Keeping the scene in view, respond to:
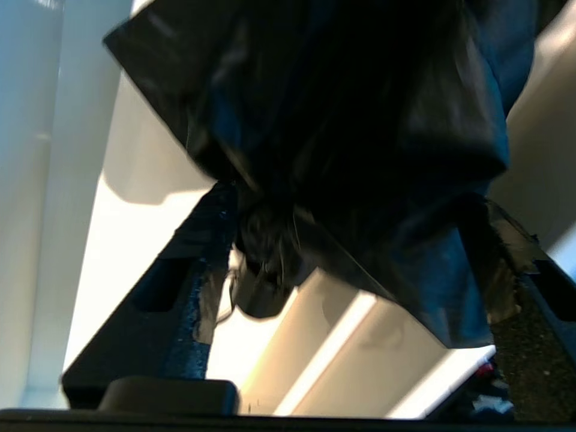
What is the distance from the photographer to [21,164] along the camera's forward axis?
8.64 inches

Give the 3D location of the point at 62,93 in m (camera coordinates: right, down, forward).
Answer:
(-0.113, -0.062, 0.201)

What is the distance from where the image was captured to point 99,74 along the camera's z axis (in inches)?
7.79

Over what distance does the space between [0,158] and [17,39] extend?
0.065 metres

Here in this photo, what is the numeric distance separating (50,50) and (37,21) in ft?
0.041

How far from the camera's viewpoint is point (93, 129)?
0.708ft

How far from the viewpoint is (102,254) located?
270mm

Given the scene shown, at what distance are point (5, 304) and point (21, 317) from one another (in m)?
0.021

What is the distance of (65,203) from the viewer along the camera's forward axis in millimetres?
241

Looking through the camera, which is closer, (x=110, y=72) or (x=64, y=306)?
(x=110, y=72)

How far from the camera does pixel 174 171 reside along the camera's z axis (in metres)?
0.240

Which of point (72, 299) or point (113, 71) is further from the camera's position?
point (72, 299)

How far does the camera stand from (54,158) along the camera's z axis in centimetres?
22.3

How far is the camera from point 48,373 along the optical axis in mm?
333

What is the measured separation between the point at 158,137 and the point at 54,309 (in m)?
0.165

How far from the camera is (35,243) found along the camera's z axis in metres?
0.253

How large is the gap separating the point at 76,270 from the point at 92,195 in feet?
0.219

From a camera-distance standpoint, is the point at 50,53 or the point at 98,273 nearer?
the point at 50,53

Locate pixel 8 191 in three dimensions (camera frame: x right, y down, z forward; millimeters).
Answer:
(-156, -14, 225)

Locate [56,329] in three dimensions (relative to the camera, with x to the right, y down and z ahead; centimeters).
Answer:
(-17.7, 8.7, 30.6)

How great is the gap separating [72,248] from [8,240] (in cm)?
3.5
